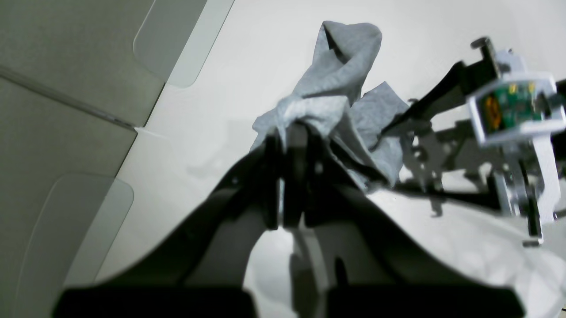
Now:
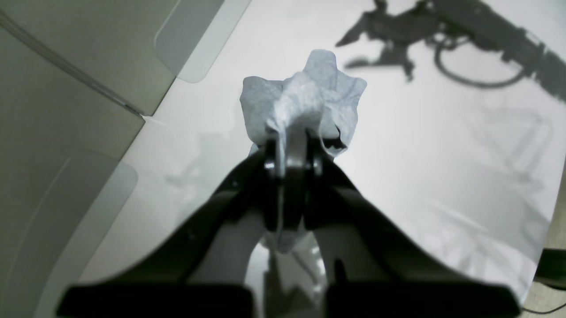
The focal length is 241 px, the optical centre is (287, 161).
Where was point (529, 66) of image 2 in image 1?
out of view
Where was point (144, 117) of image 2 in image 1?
[136, 129]
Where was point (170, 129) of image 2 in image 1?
[163, 140]
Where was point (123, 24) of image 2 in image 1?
[93, 31]
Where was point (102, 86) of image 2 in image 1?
[80, 102]
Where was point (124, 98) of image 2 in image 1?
[109, 112]
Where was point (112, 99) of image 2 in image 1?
[95, 114]
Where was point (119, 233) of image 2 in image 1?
[119, 255]
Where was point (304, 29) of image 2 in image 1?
[301, 14]
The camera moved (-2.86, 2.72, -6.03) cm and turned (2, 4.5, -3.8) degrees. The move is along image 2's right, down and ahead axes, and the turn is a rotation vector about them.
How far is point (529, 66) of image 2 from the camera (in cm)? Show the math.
Same point in image 1: out of view, so can't triangulate
Depth by eye ≈ 47.7 cm
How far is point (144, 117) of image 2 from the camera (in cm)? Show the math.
Same point in image 1: (136, 129)
Lens distortion: small
With the camera's turn undone = (136, 129) rotated by (-2, -4.5, 3.8) degrees = (111, 125)
Shift in x = 111 − 144 = -33 px
Pixels from centre = 111 − 287 = -176 px
Depth = (focal length × move right − pixels from centre × move ahead) ÷ shift = (241 × (-2.86) − (-176) × (-6.03)) ÷ (-33) = (-689.26 − 1061.28) ÷ (-33) = -1750.54 ÷ (-33) = 53.0 cm
